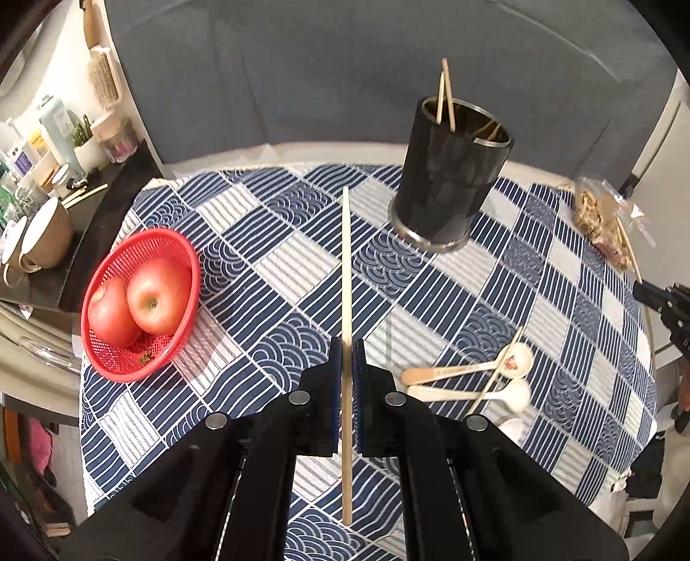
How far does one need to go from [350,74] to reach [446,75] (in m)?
0.162

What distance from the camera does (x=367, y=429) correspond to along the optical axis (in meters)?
0.069

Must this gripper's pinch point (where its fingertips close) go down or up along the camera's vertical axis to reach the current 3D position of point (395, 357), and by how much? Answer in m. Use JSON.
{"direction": "down", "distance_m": 0.042}

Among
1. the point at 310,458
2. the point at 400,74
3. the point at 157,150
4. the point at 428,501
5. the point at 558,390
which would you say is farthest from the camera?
the point at 157,150

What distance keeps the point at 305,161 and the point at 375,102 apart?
165 mm

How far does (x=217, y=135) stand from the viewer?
381mm

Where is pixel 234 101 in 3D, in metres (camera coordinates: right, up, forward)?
(-0.176, 0.287, 0.328)

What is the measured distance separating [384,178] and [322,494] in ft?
1.351

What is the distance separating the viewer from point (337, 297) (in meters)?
0.285

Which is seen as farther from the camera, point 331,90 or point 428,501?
point 331,90

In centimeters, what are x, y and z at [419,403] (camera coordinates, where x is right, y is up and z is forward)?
(2.4, -3.9, 7.5)

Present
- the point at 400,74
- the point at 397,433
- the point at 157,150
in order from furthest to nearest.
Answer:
the point at 157,150 → the point at 400,74 → the point at 397,433

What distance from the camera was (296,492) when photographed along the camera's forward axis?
18.6 centimetres

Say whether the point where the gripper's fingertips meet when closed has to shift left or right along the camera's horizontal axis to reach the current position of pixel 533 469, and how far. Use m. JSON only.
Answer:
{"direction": "right", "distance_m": 0.048}

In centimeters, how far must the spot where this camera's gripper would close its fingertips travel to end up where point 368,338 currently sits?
13.9

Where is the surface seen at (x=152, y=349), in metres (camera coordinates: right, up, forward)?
(-0.220, -0.079, 0.239)

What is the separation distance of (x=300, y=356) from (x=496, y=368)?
0.684 feet

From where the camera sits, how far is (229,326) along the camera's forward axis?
0.262m

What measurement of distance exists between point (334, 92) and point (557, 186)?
514 mm

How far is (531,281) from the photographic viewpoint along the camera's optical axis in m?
0.305

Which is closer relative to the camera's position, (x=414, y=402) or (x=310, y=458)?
(x=414, y=402)

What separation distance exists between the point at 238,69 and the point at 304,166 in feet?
0.650

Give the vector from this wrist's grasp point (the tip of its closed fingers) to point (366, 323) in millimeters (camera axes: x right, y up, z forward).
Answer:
(23, -9, 142)

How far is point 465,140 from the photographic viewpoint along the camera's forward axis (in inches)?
7.42

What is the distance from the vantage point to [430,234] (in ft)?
0.997

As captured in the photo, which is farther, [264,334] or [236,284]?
[236,284]

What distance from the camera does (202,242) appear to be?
0.314m
